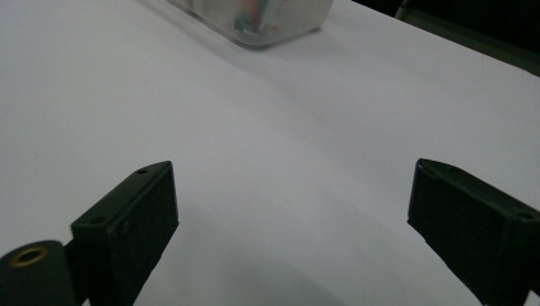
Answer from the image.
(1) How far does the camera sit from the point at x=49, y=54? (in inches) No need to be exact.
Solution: Estimated at 8 inches.
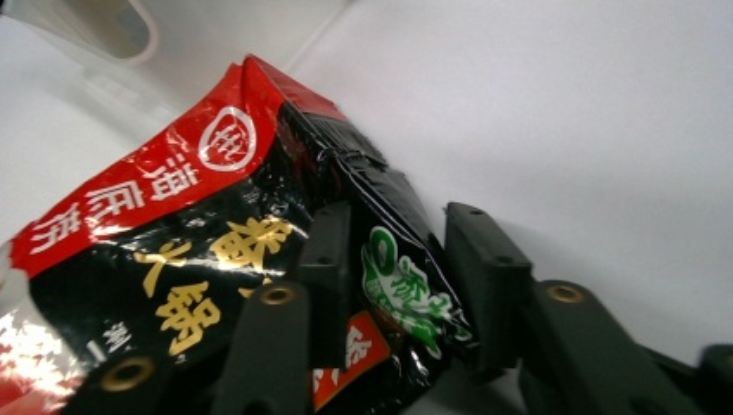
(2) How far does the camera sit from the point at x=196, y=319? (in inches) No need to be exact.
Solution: Estimated at 3 inches.
